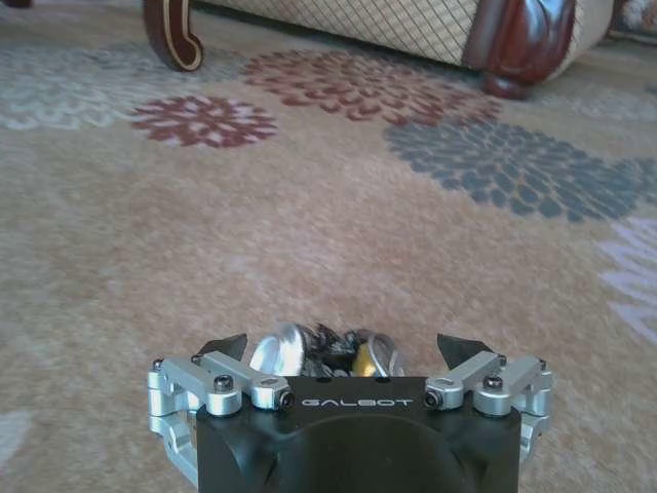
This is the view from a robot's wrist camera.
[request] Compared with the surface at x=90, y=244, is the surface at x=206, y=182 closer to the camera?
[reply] no
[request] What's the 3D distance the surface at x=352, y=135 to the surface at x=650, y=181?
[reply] Around 44.5 cm.
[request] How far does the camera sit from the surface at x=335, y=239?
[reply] About 38.5 cm from the camera.
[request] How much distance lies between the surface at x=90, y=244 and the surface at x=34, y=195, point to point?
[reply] Around 10.6 cm, point to point.
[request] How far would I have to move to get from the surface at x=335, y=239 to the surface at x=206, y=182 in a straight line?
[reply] Just about 16.5 cm.
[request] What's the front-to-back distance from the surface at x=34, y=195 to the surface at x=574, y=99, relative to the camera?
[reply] Estimated 55.6 cm.
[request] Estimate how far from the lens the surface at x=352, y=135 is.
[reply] Around 59.6 cm.
